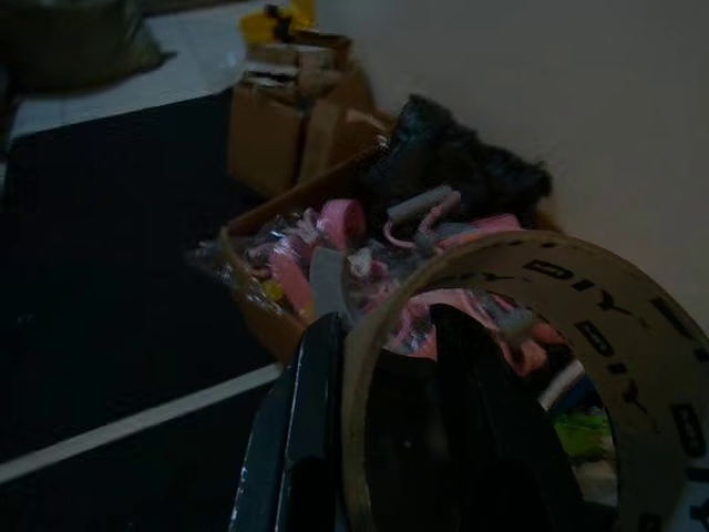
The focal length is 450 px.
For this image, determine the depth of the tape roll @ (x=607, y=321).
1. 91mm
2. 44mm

1. 91mm

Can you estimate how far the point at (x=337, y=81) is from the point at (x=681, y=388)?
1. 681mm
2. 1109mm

2. 1109mm

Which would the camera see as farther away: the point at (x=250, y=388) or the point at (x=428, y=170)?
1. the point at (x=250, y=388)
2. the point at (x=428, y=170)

1. the point at (x=250, y=388)

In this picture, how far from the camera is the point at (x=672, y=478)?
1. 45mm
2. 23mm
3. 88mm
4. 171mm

3. 88mm

